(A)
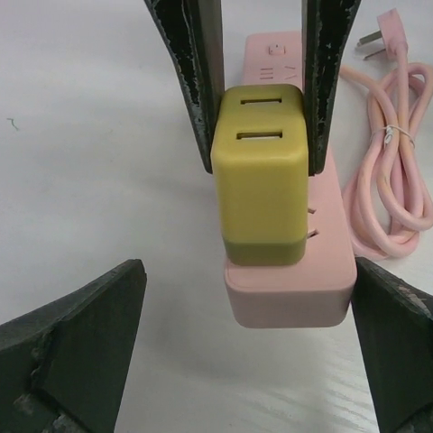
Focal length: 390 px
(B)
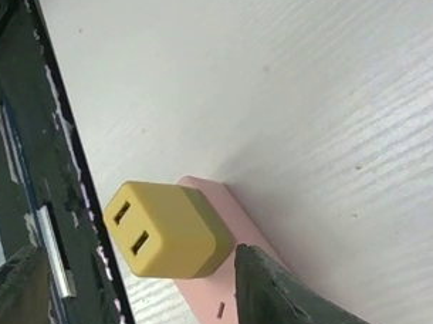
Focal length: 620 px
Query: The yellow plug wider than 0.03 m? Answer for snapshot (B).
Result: yes
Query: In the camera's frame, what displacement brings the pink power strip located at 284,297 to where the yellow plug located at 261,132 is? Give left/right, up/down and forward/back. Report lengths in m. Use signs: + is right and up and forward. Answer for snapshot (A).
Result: (-0.008, 0.048, -0.018)
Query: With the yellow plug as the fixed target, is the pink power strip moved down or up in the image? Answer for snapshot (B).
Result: up
